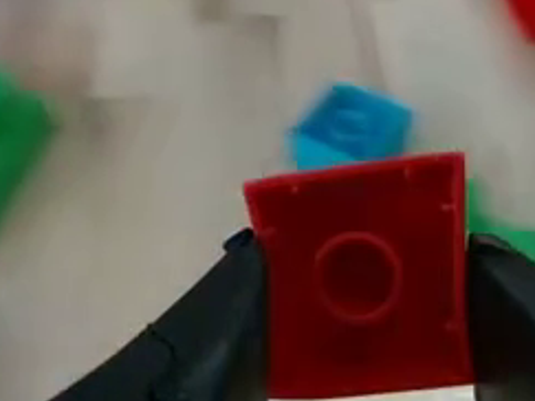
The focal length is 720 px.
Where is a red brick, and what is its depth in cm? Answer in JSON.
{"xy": [359, 274], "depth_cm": 9.6}
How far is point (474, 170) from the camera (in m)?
0.26
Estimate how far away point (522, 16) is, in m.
0.31
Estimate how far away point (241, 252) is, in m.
0.10
